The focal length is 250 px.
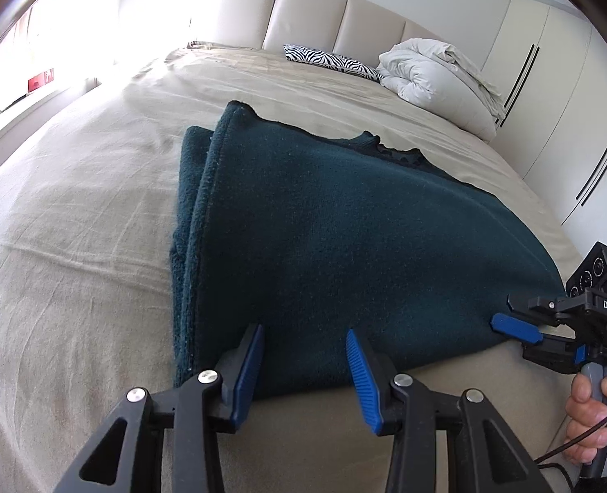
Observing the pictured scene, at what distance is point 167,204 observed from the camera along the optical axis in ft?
0.520

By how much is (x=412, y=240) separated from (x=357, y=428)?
13.5 centimetres

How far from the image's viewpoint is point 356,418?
9.9 centimetres

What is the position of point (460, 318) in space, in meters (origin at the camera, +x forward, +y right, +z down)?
(0.149, 0.113, 0.049)

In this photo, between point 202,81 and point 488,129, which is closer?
point 202,81

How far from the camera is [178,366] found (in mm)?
89

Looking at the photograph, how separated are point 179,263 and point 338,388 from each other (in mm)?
107

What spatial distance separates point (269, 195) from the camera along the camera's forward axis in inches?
6.59

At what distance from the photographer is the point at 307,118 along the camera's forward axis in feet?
1.153

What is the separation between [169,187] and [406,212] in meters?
0.192

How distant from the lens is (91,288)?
100mm

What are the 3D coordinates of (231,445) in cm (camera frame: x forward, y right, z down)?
(7.7, -3.0, 8.2)

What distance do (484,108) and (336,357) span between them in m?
1.543

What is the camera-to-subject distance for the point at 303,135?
253 mm

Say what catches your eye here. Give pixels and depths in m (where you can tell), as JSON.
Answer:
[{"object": "beige bed sheet", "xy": [77, 228]}, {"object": "padded headboard", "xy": [343, 20]}, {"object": "bundled white duvet", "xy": [437, 78], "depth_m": 0.883}, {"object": "dark teal fleece garment", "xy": [343, 237], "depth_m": 0.162}, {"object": "zebra-print pillow", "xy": [331, 61], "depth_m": 1.203}]

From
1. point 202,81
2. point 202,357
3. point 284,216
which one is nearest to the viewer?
point 202,357

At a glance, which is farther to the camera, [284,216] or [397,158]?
[397,158]

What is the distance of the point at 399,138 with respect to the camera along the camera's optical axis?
42.2 centimetres
